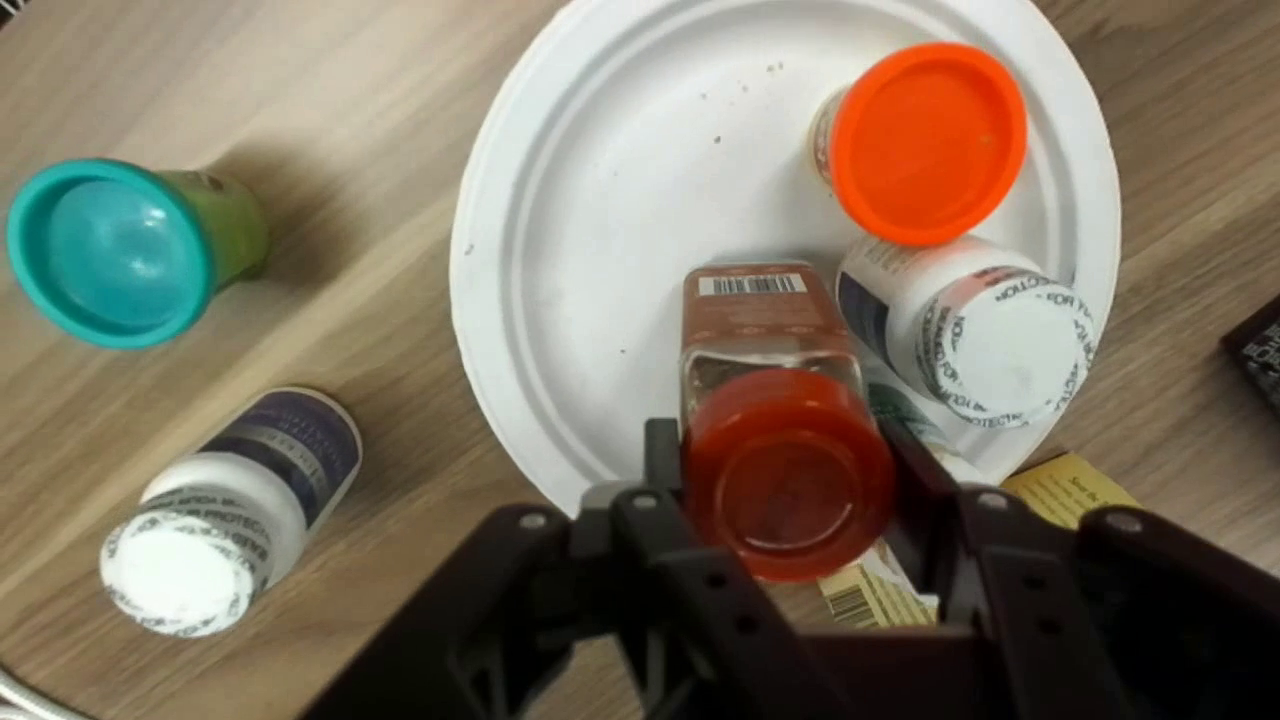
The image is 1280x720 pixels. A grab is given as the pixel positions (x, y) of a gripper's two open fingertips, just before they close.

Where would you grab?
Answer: [[138, 443], [327, 578]]

